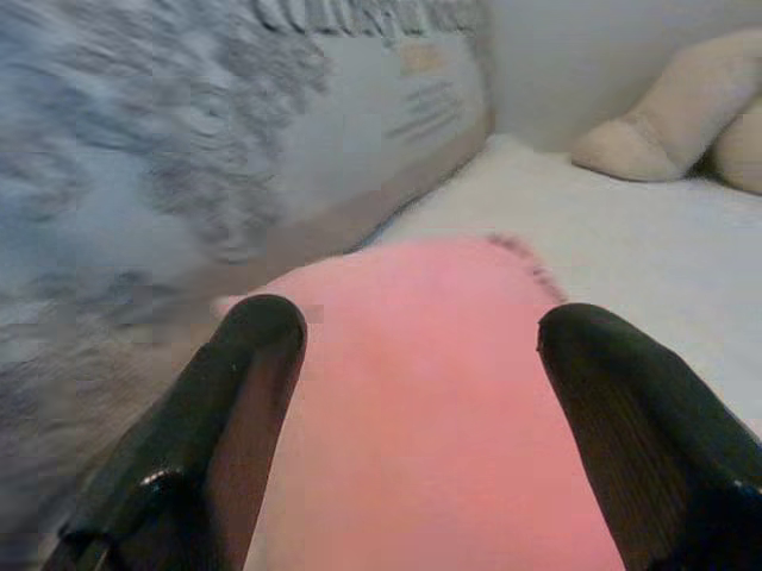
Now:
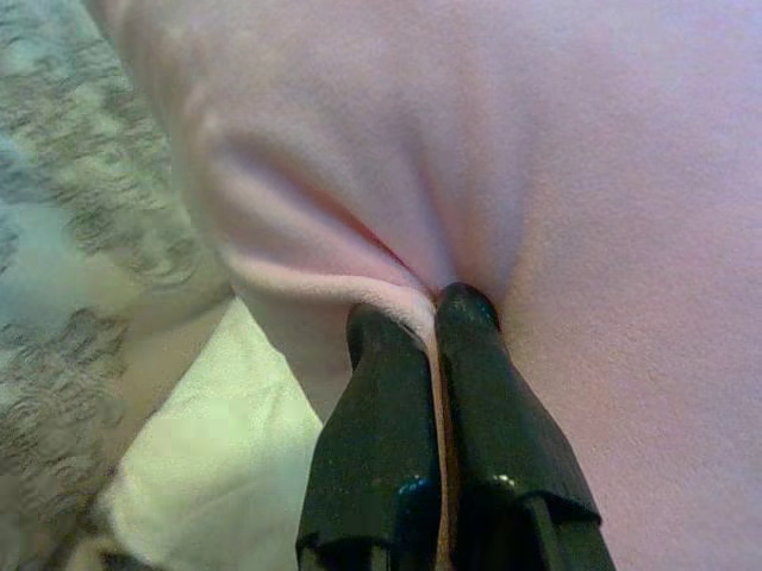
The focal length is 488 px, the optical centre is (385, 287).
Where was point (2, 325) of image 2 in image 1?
[100, 300]
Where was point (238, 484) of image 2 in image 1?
hidden
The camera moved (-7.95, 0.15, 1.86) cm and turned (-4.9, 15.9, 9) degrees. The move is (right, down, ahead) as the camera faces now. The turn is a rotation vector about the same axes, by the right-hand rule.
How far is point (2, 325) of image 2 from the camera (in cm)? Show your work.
In image 1: (100, 300)
Lens distortion: small
Without the rotation = (100, 300) rotated by (4.9, -15.9, -9) degrees = (-118, 324)
Parallax in x = -118 - 2 = -120 px
Pixels from centre = -118 - 385 = -503 px
Depth = (focal length * move right - pixels from centre * move ahead) / parallax = (488 * (-7.95) - (-503) * 1.86) / (-120) = (-3879.6 - (-935.58)) / (-120) = -2944.02 / (-120) = 24.5 cm
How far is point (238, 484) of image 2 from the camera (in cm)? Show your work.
In image 1: hidden, so can't triangulate
Depth by eye ~ 29.5 cm
